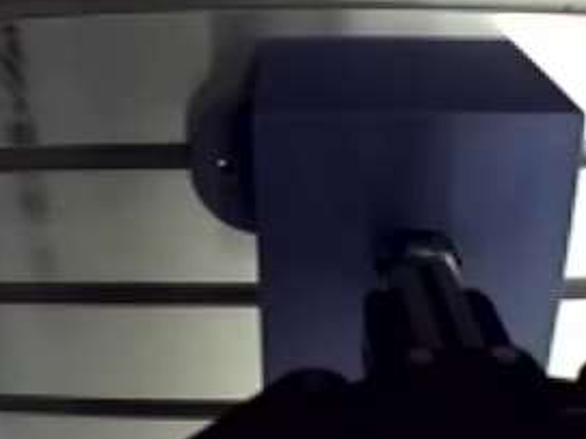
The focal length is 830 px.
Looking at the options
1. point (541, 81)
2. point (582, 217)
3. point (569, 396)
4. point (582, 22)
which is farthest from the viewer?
point (582, 217)

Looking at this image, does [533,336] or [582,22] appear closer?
[533,336]

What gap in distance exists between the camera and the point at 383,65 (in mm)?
208

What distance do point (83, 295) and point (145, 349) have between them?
2.9cm

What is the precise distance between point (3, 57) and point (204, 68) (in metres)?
0.063

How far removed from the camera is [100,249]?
0.270 metres

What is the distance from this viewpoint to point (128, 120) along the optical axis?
250 millimetres

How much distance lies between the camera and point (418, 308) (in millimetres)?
158

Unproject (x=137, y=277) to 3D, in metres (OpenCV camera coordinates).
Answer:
(-0.052, 0.020, 0.275)

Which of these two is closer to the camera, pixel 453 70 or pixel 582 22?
pixel 453 70

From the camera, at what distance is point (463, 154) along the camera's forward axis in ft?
0.595

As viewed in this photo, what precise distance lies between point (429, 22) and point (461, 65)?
34 millimetres

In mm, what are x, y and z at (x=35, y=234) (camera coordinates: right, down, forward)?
(-85, 5, 267)

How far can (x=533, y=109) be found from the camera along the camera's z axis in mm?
179

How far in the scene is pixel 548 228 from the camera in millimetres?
189

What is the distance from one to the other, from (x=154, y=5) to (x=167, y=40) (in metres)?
0.011

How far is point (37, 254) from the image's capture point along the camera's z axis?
271 mm

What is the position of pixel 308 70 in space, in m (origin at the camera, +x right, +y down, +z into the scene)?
(0.004, -0.037, 0.206)

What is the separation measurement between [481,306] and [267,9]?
11.6 cm

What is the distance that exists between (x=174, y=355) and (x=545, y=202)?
0.502ft

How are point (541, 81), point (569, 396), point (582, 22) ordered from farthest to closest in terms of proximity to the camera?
1. point (582, 22)
2. point (541, 81)
3. point (569, 396)

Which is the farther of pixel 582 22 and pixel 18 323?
pixel 18 323

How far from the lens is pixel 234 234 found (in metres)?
0.268
